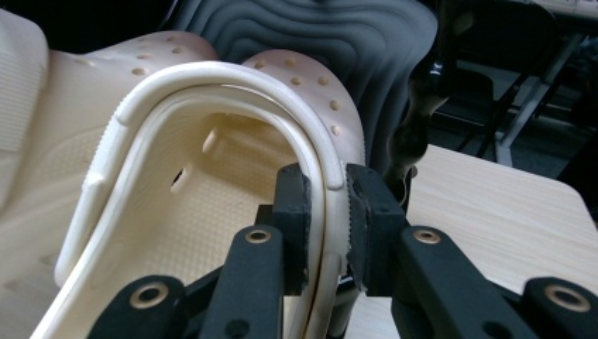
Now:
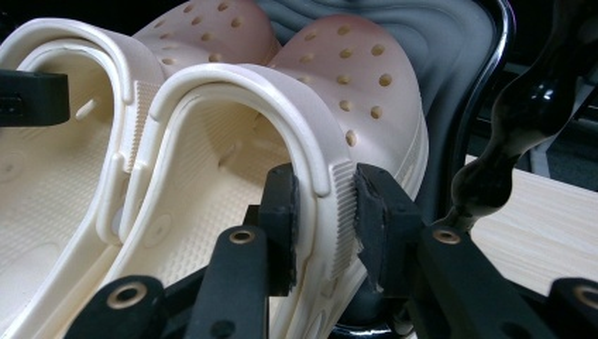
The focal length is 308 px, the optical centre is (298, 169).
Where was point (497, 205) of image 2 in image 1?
[418, 155]
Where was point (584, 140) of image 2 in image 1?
[543, 136]
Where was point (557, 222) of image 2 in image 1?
[506, 201]
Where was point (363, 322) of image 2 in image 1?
hidden
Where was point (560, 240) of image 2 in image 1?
[507, 216]
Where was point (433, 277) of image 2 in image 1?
on the gripper
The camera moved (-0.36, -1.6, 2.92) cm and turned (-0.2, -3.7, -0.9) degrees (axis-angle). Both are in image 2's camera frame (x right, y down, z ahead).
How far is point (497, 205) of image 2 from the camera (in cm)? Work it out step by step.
Match in image 1: (418, 155)
Lens distortion: small
Corrected for the turn = (418, 155) rotated by (0.2, 3.7, 0.9) degrees = (442, 156)
Disparity in x = 442 − 497 = -55 px
Pixels from centre = 442 − 298 = 144 px
Depth = (focal length × move right − pixels from centre × move ahead) ÷ disparity = (308 × (-0.36) − 144 × 2.92) ÷ (-55) = (-110.88 − 420.48) ÷ (-55) = -531.36 ÷ (-55) = 9.7 cm
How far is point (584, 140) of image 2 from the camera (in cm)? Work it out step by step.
Match in image 1: (543, 136)
Lens distortion: small
Corrected for the turn = (543, 136) rotated by (0.2, 3.7, 0.9) degrees = (578, 137)
Disparity in x = 578 − 584 = -6 px, too small to triangulate
Depth by eye ≈ 163.2 cm
